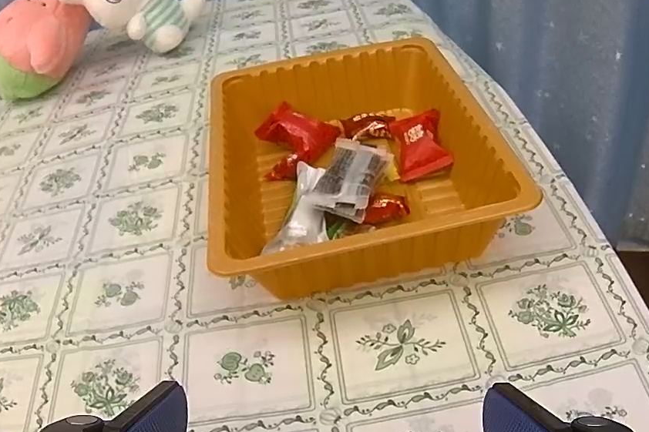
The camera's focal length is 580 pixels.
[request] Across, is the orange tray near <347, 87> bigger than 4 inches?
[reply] Yes.
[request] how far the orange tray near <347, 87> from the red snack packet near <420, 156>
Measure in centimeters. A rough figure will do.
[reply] 12 centimeters.
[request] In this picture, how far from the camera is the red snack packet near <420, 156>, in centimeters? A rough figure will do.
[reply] 47 centimeters.
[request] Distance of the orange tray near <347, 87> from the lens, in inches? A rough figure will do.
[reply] 21 inches.
